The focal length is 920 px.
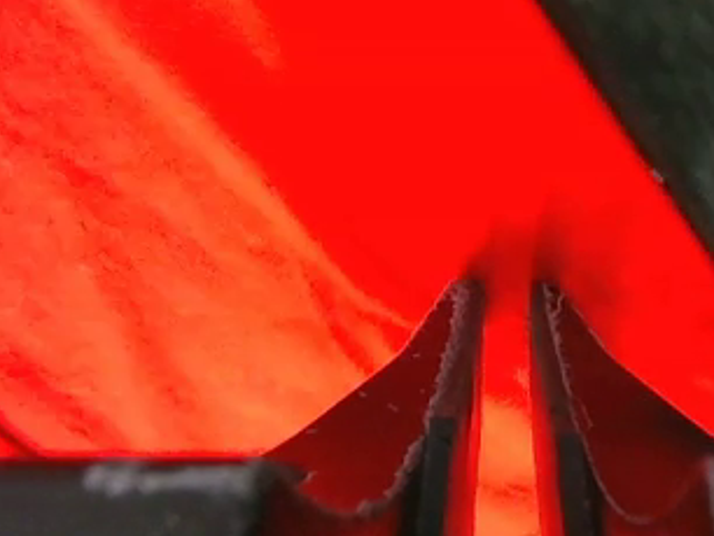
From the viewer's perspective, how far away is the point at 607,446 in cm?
8.2

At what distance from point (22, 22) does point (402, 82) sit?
0.185 feet

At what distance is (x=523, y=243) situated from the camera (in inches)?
5.59

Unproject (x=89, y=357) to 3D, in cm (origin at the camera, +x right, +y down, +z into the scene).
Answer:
(-4.8, 1.6, 18.1)

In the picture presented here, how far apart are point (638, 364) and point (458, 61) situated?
62 mm

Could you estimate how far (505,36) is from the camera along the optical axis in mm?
122

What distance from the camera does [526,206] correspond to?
0.14 m

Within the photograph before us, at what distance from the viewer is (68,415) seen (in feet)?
0.63

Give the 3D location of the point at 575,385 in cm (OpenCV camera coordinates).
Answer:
(2.4, 1.3, 10.0)

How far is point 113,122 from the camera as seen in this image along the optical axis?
0.481ft

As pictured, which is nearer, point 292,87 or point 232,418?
point 292,87

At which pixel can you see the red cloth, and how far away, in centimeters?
(108, 38), 13.7 centimeters

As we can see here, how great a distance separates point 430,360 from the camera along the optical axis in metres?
0.11

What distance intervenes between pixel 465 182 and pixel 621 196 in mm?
24

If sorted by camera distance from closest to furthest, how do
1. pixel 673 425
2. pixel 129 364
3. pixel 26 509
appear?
pixel 26 509
pixel 673 425
pixel 129 364

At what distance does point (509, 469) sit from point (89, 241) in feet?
0.28

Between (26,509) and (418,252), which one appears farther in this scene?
(418,252)

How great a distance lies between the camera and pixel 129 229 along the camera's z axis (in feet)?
0.52
